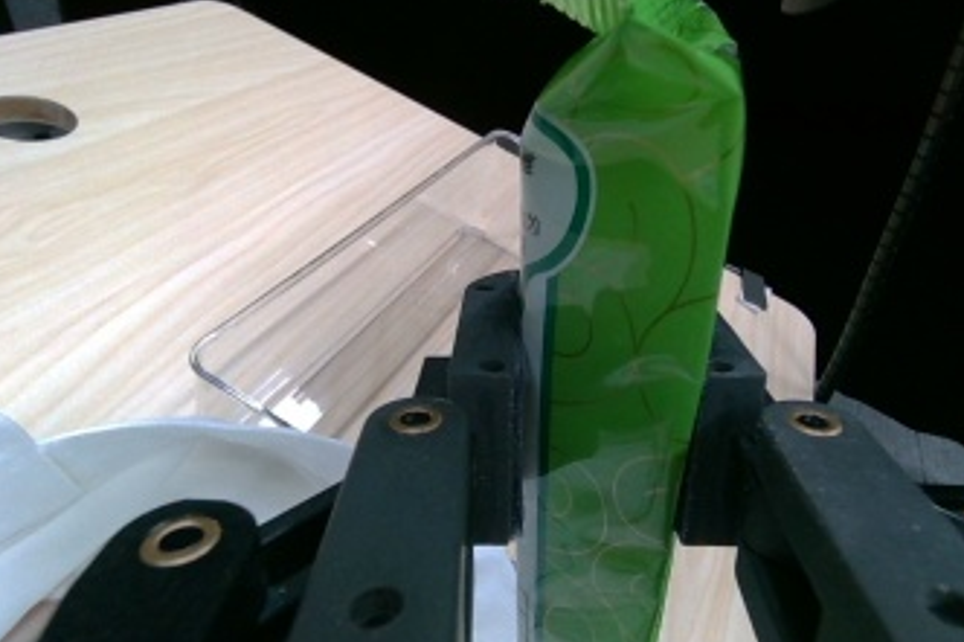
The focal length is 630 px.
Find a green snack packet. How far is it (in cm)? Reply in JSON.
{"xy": [634, 129], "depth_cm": 6.6}
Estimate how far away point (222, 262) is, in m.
0.341
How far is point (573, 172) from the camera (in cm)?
6.9
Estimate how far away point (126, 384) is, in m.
0.271
